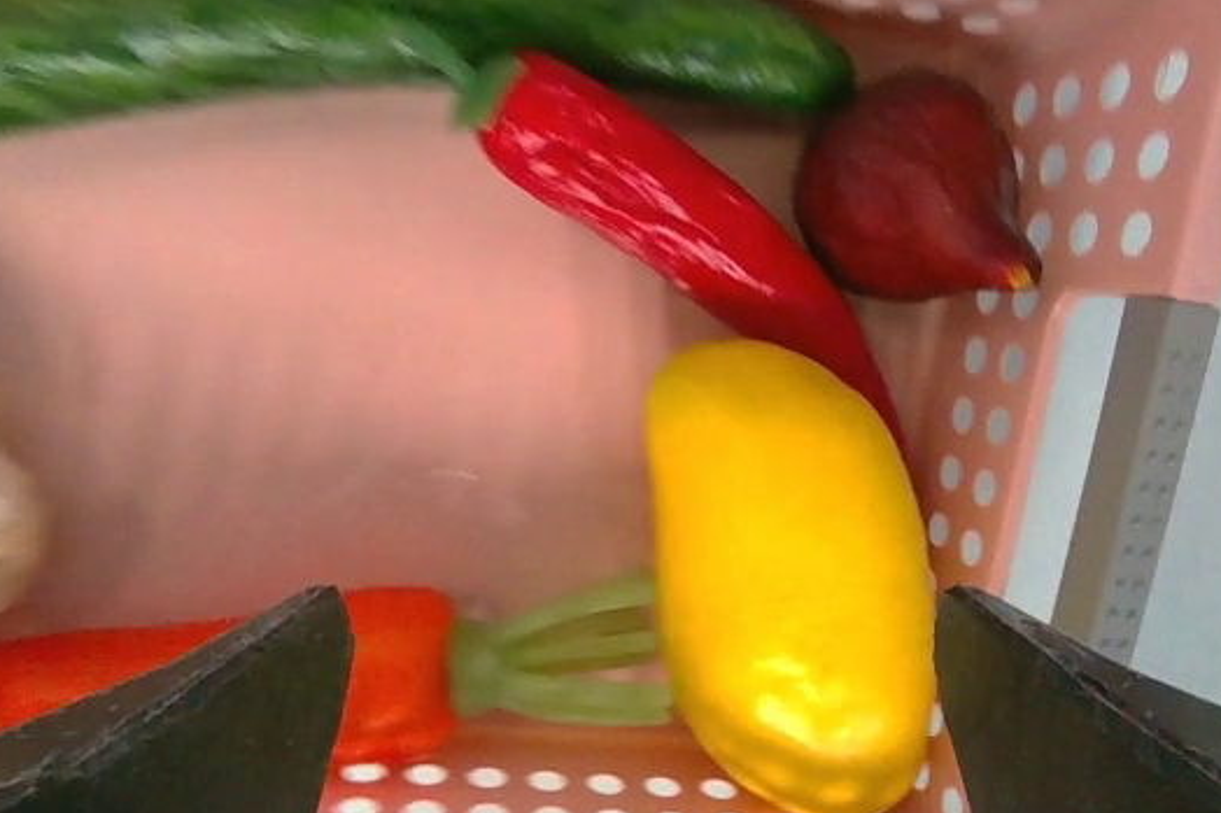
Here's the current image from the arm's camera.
Report the point-to-point distance between the red chili at 583,152 and the food at 907,182. Tell me briefly.

Just about 7 centimeters.

From this vantage point, how far off is the red chili at 583,152? Tell me briefly.

Around 20 centimeters.

What length does the red chili at 583,152 have? Tell me briefly.

10 centimeters or so.

is the food at 907,182 thinner than 2.1 centimeters across
True or false?

False.

Would you say the red chili at 583,152 is wider than 3.7 centimeters? True or false?

False.

I want to know how far the food at 907,182 is from the camera. Tell me briefly.

21 centimeters or so.

